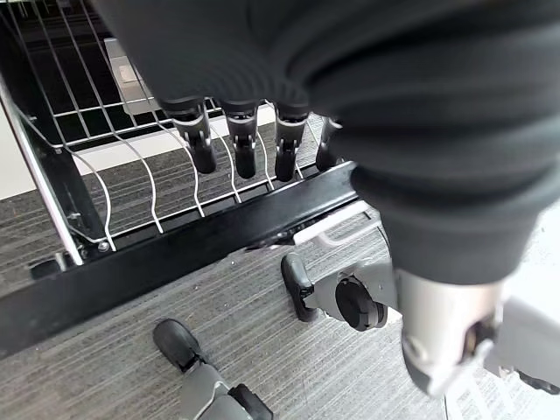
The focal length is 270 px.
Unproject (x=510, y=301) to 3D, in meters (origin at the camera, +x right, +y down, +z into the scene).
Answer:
(0.182, 0.061, 0.222)

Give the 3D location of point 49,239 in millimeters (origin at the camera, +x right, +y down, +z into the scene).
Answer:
(-510, 27, 589)

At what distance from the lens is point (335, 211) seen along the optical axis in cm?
19.0

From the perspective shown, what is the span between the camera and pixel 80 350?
578mm

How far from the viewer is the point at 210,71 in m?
0.076

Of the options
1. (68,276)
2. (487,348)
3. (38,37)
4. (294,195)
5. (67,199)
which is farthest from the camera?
(38,37)

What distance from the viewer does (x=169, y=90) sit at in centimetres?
8.7

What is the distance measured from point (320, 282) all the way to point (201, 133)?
0.507 meters

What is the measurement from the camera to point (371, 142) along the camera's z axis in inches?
2.35

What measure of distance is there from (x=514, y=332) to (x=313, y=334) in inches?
23.22

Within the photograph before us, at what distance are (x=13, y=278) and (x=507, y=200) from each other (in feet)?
2.606

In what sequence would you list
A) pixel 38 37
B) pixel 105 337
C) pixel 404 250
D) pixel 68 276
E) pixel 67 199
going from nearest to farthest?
pixel 404 250 < pixel 68 276 < pixel 67 199 < pixel 38 37 < pixel 105 337

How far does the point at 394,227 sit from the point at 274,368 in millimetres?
744

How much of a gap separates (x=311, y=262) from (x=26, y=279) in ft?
2.134

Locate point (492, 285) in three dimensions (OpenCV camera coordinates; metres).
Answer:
(0.064, 0.018, 0.085)

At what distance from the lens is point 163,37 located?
64 mm

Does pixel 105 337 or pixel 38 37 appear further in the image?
pixel 105 337

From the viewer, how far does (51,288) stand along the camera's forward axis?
0.134 metres

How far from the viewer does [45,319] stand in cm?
13.2

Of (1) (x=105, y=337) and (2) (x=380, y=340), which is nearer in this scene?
(1) (x=105, y=337)

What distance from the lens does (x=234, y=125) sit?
0.467 feet

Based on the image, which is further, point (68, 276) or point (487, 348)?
point (68, 276)

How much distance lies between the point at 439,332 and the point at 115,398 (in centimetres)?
72.5
